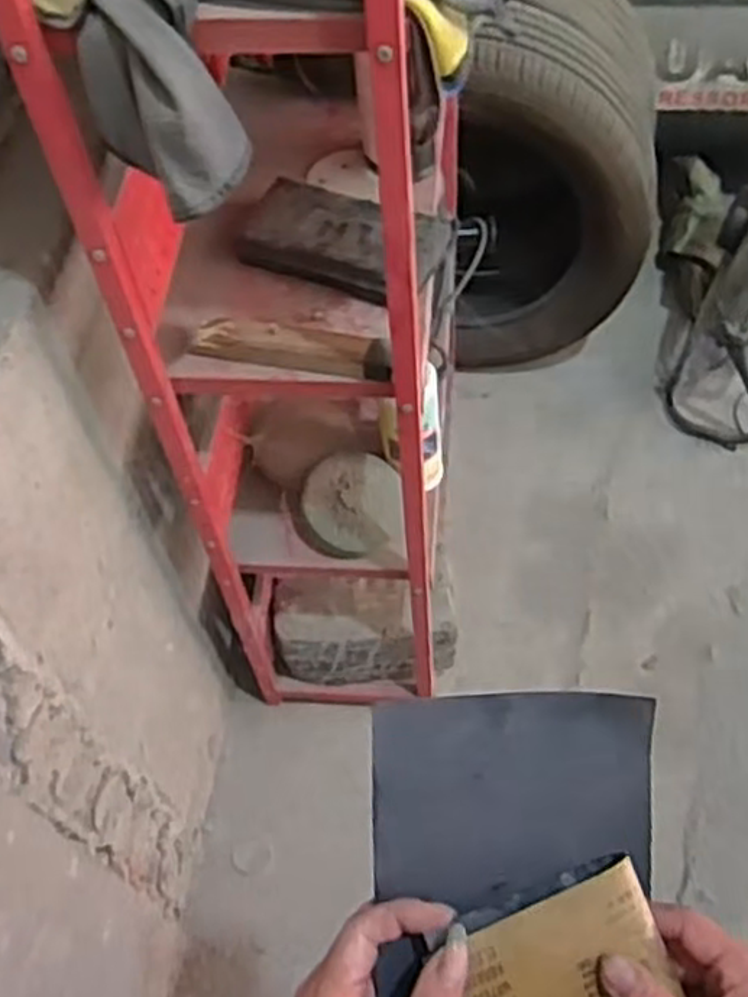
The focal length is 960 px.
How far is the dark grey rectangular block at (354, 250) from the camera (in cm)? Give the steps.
Opposite edges: (243, 220), (440, 270)
Physical size ≈ 22.9 cm
Size in pixels = √((440 - 243)² + (270 - 220)²) = 203 px
Distance from the camera = focal length × physical size / size in pixels = 960 × 22.9 / 203 = 108.3 cm
